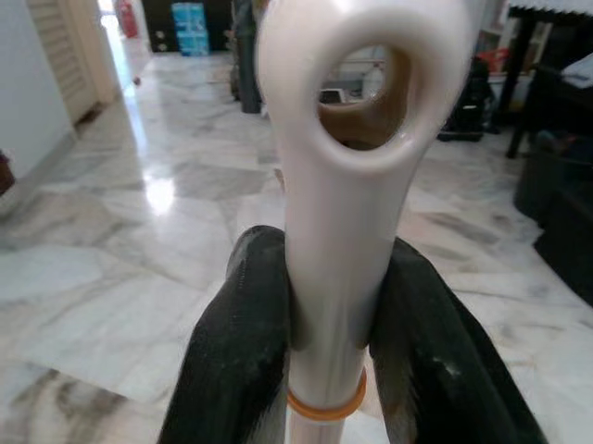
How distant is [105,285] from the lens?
1114 millimetres

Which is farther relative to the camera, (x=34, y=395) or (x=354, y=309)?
(x=34, y=395)

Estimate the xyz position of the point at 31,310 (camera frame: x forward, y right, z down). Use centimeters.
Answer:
(103.2, -74.0, 25.0)

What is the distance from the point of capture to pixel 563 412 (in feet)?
2.67

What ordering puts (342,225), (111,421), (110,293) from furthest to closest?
(110,293)
(111,421)
(342,225)

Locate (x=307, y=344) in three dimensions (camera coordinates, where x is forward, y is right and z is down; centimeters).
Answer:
(7.9, 0.1, 2.6)

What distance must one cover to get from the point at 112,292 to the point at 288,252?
117.2cm

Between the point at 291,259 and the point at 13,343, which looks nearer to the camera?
the point at 291,259

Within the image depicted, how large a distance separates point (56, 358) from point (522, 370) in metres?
1.12

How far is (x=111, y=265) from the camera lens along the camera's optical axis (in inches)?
46.81

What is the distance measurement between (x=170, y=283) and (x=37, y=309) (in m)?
0.35

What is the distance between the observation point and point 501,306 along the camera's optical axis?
1.05 m

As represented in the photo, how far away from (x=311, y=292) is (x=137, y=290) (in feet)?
3.77

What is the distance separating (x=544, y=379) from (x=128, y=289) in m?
1.10

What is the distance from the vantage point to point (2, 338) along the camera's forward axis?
0.96 meters

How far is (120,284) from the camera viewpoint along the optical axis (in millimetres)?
1118

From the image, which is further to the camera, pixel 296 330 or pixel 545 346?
pixel 545 346

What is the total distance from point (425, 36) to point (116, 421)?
3.173 ft

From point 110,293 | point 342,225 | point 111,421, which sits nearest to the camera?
point 342,225

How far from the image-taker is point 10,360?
0.91 metres

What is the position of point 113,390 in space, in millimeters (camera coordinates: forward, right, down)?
(854, -427, 391)

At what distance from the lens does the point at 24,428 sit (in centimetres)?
79.7

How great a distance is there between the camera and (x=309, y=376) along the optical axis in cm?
8.8
